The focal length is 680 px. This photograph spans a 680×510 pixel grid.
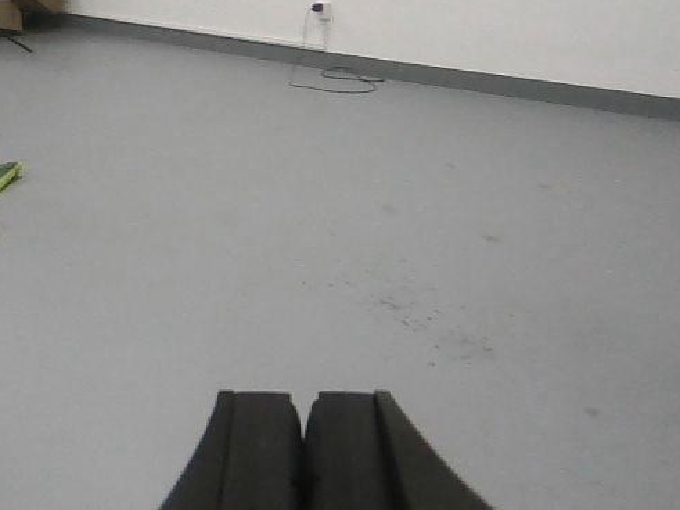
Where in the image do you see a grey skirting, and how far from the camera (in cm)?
(522, 85), 340.9 cm

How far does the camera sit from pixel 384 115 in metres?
3.173

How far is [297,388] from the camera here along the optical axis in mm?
1461

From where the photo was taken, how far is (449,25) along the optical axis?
3473 mm

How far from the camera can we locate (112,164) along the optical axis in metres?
2.622

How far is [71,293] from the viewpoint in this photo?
5.885 ft

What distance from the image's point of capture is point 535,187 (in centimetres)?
244.9

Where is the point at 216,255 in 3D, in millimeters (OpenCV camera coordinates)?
(-359, 1, 1986)

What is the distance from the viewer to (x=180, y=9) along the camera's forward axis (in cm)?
432.5

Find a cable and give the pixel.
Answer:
(327, 72)

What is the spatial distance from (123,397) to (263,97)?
225.7 centimetres

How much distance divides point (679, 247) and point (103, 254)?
169.4 centimetres

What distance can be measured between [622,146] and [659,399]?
5.297 feet

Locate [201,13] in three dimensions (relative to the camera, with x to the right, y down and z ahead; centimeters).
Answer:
(-86.3, -151.5, 425.1)

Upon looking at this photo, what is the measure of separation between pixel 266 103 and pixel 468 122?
3.215 ft

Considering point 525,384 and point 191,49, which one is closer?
point 525,384

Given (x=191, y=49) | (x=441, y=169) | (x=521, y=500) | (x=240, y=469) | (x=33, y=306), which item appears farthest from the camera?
(x=191, y=49)

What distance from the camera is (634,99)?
3.175 meters

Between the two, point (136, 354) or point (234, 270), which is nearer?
point (136, 354)
